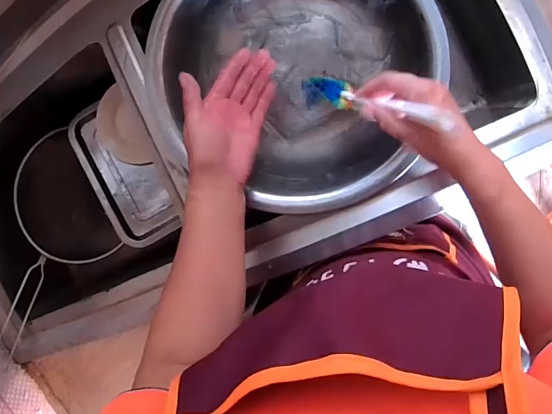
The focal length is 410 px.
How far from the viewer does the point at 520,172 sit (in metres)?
1.236

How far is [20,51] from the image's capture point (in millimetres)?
486

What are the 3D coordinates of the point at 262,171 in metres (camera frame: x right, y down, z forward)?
(-0.018, -0.046, 0.536)

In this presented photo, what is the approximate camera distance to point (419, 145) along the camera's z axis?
35.3 centimetres

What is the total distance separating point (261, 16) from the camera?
473 mm

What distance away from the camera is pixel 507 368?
0.567 feet

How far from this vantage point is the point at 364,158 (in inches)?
19.49

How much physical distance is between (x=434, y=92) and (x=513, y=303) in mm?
204

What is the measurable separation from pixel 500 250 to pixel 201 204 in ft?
0.915

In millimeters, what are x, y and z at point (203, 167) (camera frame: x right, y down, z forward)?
(-70, -38, 395)

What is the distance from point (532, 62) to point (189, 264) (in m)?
0.430

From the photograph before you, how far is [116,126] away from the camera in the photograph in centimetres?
65.0

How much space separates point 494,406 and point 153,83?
0.468 meters

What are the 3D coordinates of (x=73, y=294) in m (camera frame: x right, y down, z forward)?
(-0.442, 0.189, 0.806)

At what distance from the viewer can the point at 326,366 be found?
0.181m

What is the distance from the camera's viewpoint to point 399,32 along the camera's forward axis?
43.9 cm
